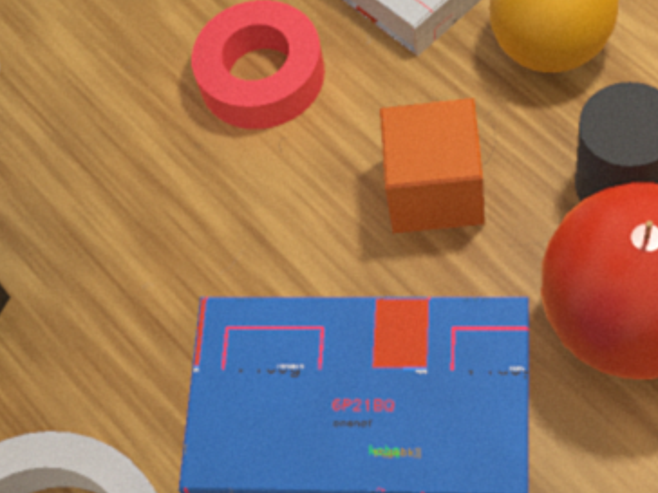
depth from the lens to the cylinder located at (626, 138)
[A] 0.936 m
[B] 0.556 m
B
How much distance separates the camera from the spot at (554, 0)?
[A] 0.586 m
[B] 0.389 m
A
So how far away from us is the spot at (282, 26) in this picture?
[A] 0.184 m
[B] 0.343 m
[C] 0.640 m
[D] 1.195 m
C
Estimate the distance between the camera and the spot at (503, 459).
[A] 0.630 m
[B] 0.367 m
B
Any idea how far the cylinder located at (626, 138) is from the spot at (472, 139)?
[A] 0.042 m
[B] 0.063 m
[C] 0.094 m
B
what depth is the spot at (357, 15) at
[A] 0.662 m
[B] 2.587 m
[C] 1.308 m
A
